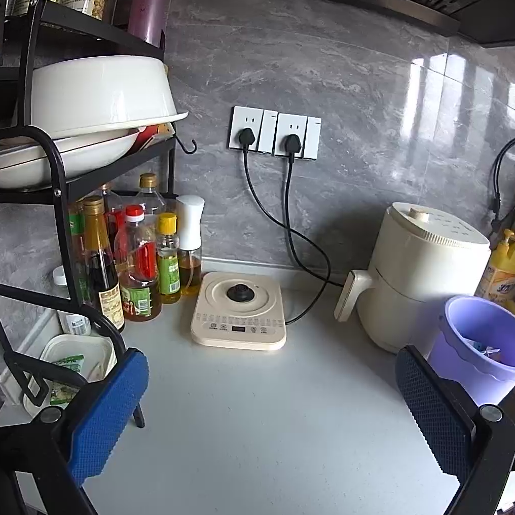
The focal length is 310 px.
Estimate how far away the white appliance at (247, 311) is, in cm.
59.2
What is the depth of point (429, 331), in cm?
51.5
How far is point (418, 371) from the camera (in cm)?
9.1
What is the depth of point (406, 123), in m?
0.568
